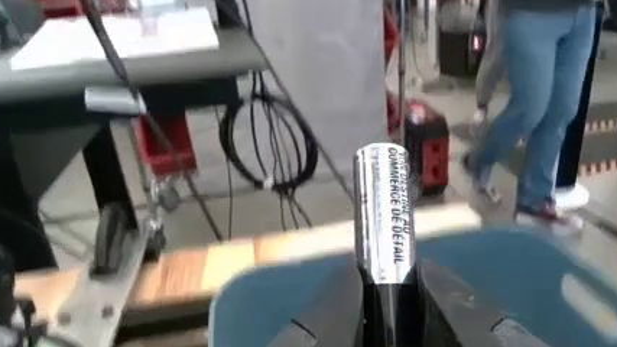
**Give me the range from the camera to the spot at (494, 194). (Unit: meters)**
I'd estimate 2.293m.

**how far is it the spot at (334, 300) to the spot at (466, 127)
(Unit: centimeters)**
Roughly 335.9cm.

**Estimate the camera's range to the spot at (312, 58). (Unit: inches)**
Its depth is about 73.7in.

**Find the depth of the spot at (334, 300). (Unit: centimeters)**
About 8.2cm.

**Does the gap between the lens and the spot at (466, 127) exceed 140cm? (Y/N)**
Y

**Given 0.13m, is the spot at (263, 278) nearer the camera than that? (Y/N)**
N

